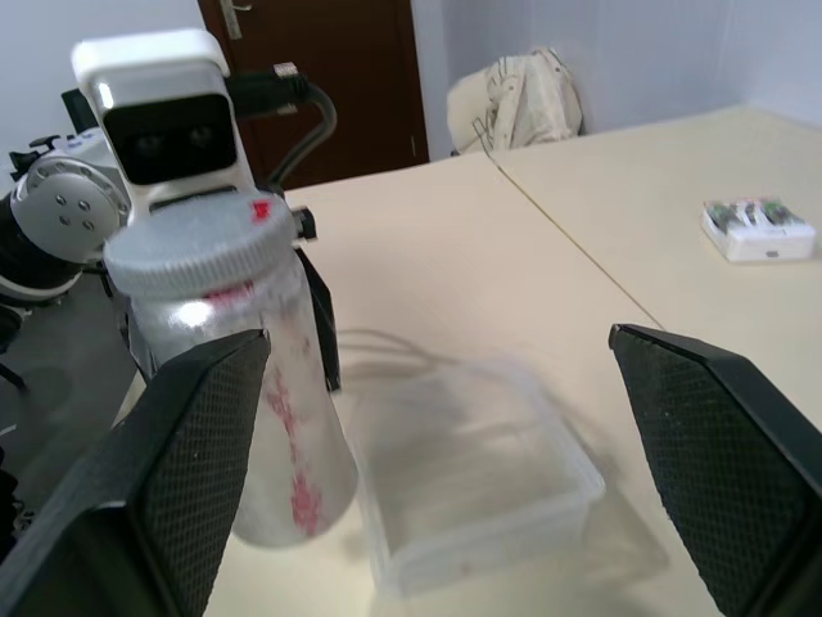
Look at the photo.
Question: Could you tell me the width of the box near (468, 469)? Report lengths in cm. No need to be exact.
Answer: 12

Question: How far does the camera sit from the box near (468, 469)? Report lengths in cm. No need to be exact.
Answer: 28

